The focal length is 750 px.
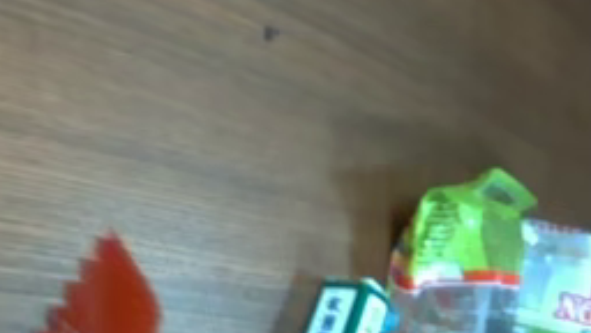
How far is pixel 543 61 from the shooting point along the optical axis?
2.176 feet

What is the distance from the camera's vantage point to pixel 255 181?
16.05 inches

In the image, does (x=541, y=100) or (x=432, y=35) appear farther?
(x=541, y=100)

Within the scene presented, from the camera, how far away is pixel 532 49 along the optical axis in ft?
2.134

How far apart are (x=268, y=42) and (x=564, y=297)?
263 mm

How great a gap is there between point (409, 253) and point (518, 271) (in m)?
0.097

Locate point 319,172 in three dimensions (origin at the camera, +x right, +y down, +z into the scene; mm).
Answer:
(12, 4, 448)

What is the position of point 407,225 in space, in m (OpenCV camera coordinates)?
(0.066, 0.037, 0.484)

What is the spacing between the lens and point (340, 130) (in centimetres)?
46.5

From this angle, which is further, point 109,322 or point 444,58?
point 444,58

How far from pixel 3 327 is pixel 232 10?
0.668 feet

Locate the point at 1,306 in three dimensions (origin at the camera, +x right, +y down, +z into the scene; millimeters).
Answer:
(-121, 57, 290)

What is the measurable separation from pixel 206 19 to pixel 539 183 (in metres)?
0.362

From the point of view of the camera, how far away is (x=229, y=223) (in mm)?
392

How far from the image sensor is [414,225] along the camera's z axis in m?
0.471

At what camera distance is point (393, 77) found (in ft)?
1.666

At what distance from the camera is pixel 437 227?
0.475 meters

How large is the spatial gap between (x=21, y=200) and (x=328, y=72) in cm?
21.6

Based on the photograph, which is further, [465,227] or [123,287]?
[465,227]

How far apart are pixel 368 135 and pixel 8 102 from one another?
0.246m

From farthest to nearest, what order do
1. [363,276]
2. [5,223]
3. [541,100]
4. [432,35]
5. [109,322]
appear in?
[541,100] → [432,35] → [363,276] → [109,322] → [5,223]

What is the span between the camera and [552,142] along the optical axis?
0.672 meters

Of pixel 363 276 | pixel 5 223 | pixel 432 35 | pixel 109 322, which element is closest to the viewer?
pixel 5 223
